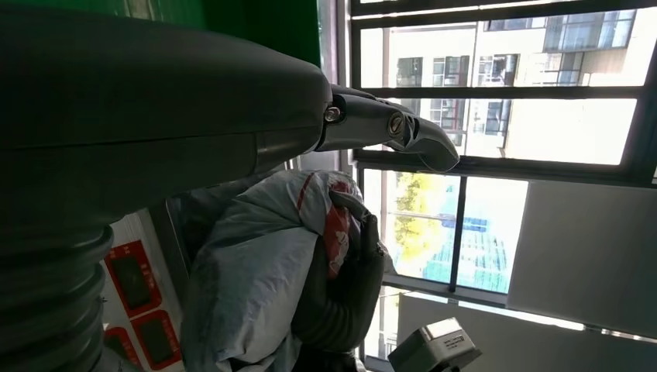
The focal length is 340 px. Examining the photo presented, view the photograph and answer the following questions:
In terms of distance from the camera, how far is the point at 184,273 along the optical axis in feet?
0.946
